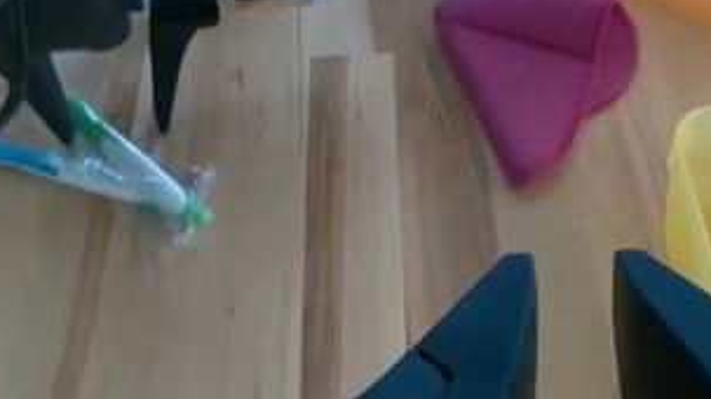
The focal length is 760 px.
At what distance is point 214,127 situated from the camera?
1.314ft

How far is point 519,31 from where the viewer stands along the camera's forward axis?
1.269 ft

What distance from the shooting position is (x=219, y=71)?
1.378 ft

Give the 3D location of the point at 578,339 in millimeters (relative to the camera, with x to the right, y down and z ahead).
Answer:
(95, 60, 316)

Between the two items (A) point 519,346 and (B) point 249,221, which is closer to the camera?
(A) point 519,346

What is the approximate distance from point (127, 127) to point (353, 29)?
126mm

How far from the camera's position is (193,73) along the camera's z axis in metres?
0.42

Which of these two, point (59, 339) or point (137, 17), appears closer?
point (59, 339)

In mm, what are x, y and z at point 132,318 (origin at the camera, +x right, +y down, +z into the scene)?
(-92, 50, 353)

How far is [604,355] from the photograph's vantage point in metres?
0.31

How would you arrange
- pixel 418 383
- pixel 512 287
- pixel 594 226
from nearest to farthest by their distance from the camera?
pixel 418 383 → pixel 512 287 → pixel 594 226

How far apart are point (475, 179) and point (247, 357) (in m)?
0.13

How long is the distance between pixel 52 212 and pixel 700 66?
33.1 centimetres

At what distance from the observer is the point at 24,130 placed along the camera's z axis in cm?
41.0

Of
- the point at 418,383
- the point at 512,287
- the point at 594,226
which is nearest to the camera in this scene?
the point at 418,383

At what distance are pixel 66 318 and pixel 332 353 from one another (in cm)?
11.6

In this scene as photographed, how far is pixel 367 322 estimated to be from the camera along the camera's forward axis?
0.34m

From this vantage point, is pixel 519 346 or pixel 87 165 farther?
pixel 87 165

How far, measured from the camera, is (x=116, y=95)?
419 millimetres

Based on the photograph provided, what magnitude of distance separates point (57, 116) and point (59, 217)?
4.7 centimetres

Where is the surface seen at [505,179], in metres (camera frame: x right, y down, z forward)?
(0.073, -0.009, 0.361)

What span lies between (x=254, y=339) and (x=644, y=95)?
0.736 ft

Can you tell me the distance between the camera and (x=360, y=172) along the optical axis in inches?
14.78
